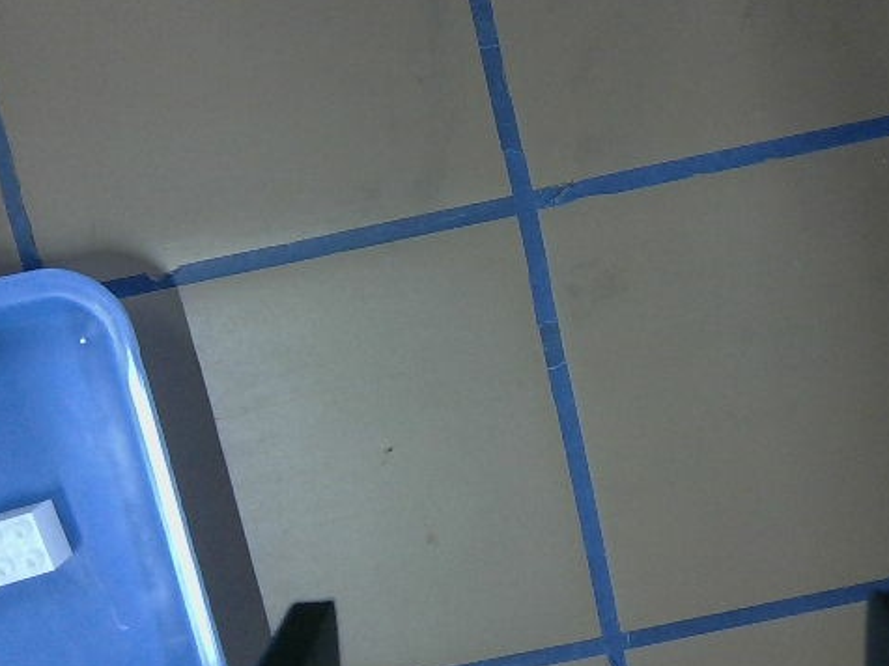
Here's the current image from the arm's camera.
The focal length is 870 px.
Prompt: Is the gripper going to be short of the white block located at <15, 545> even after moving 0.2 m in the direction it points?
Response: Yep

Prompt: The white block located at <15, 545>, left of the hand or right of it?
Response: left

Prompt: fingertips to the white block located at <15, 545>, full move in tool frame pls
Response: 0.268 m to the left, 0.092 m down, 0.257 m forward

